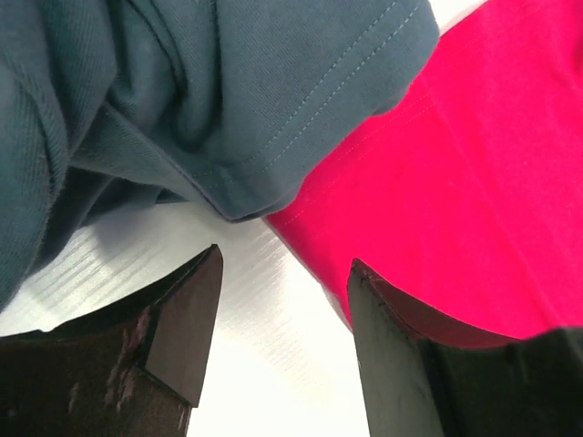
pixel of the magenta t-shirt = x=475, y=172
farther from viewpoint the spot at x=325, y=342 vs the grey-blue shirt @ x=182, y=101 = the spot at x=325, y=342
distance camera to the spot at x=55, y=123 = 7.2 cm
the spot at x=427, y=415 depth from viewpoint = 6.5 cm
